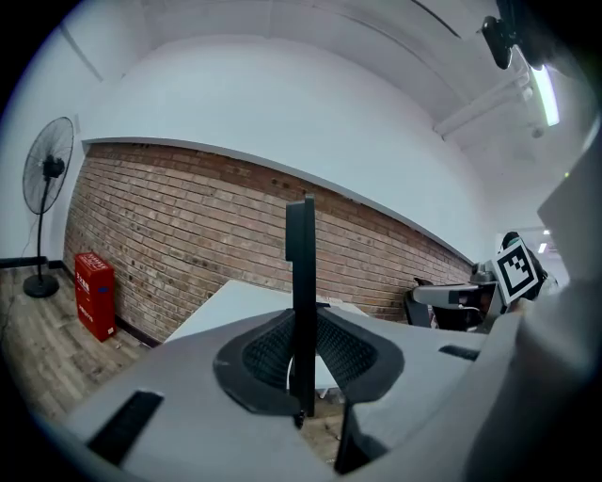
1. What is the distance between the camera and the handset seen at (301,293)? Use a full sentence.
Seen from the camera, the handset seen at (301,293) lies at a depth of 10.3 cm.
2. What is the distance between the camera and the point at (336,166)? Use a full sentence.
Seen from the camera, the point at (336,166) lies at a depth of 76.4 cm.
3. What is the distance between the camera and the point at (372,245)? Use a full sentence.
Seen from the camera, the point at (372,245) lies at a depth of 96.0 cm.
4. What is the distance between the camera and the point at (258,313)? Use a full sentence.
Seen from the camera, the point at (258,313) lies at a depth of 49.2 cm.
